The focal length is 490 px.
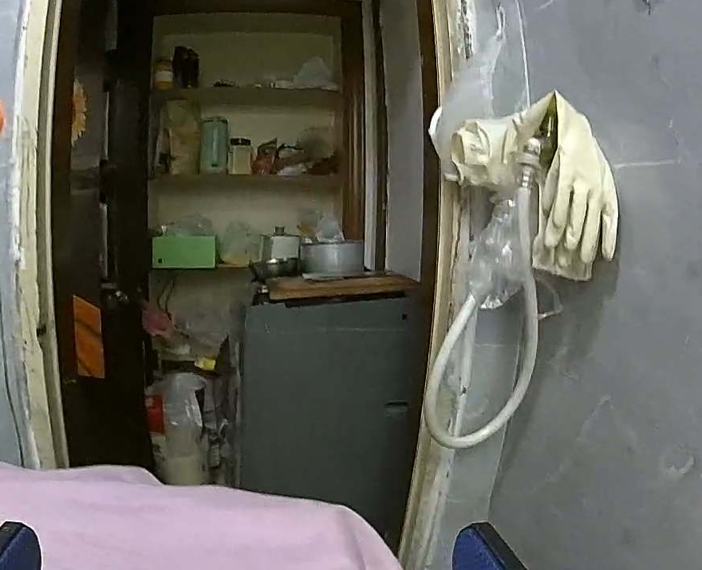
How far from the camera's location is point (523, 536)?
27.79 inches

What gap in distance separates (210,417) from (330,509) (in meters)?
1.29

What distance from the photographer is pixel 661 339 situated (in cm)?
48.8

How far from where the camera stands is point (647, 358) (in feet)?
1.67

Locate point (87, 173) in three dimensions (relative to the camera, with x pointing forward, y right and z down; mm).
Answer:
(1382, -805, -392)

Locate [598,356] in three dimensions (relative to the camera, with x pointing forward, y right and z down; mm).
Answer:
(603, 339, 77)

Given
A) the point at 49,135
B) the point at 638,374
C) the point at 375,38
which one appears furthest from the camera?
the point at 375,38

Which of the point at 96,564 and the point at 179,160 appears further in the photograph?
the point at 179,160

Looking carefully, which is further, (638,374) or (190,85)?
(190,85)

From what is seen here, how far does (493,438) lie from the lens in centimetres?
82.6

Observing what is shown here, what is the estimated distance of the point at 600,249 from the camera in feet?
2.00

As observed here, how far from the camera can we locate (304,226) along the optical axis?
2.08 m

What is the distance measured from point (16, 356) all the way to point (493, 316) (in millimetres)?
801

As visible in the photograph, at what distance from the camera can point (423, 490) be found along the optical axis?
855 mm

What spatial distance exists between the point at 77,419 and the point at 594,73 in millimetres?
1068

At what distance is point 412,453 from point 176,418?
3.206 feet

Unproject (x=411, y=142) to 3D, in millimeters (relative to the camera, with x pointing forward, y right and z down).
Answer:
(1535, 205, -460)

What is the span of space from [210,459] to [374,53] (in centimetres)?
172.0

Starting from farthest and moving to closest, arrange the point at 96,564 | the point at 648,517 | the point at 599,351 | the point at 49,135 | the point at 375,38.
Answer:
the point at 375,38 → the point at 49,135 → the point at 599,351 → the point at 648,517 → the point at 96,564

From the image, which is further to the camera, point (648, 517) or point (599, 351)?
point (599, 351)

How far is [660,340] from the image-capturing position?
48.9 centimetres

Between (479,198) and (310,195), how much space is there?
137.1cm

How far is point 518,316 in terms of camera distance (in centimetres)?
80.0
